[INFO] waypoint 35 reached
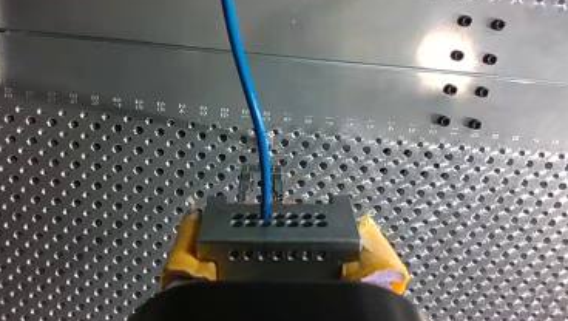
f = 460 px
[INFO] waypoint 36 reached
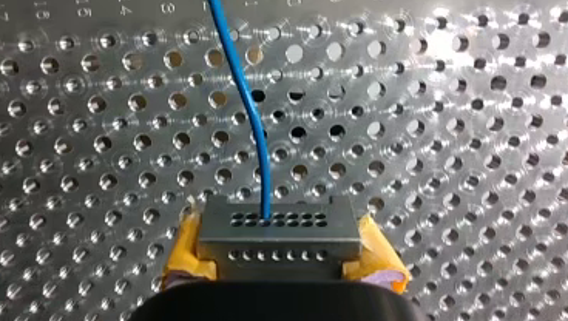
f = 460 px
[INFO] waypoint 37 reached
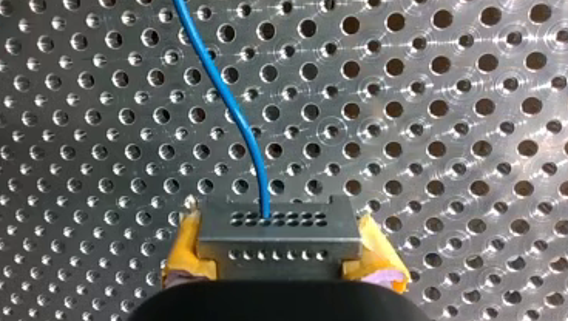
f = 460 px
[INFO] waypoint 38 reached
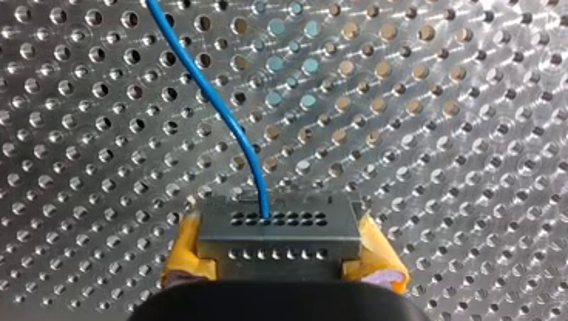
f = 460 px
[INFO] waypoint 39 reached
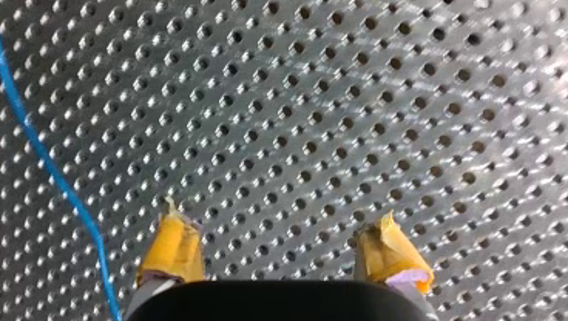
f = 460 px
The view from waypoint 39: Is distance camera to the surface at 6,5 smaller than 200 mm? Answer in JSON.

{"value": false}

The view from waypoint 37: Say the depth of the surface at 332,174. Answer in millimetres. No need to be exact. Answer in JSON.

{"value_mm": 241}

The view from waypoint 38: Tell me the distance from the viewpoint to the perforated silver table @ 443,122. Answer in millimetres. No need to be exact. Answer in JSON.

{"value_mm": 270}

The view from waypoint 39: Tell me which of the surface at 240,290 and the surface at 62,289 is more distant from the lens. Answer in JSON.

{"value": "surface at 62,289"}

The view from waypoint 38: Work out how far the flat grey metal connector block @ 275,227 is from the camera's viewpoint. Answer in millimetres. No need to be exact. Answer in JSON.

{"value_mm": 131}

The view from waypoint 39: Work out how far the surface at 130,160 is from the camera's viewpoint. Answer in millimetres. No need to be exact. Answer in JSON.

{"value_mm": 327}

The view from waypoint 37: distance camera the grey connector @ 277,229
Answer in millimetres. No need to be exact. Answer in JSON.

{"value_mm": 129}

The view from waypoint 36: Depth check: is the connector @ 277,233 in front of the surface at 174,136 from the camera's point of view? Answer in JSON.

{"value": true}

